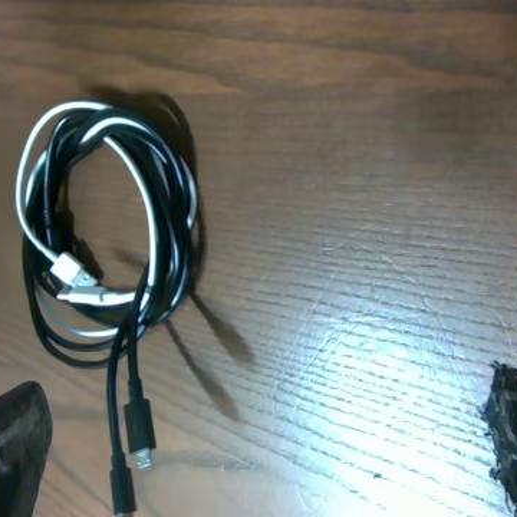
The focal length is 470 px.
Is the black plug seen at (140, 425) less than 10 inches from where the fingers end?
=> Yes
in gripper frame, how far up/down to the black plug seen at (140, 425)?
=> Down by 3.1 inches
